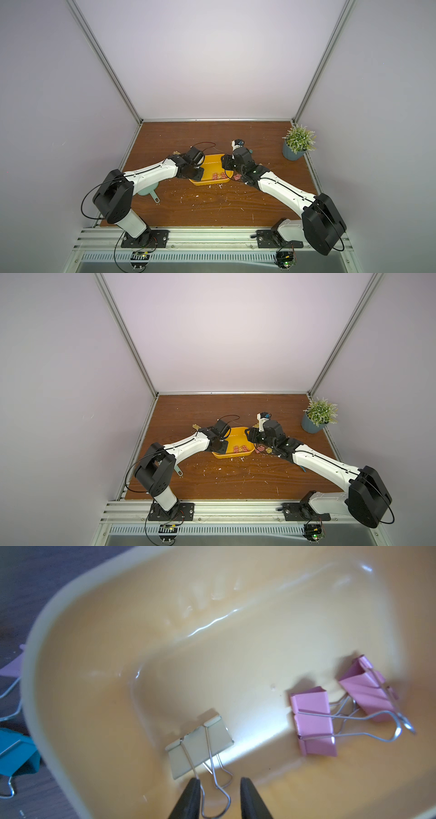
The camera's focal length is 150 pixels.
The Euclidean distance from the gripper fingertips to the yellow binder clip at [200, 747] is 3.5 centimeters.
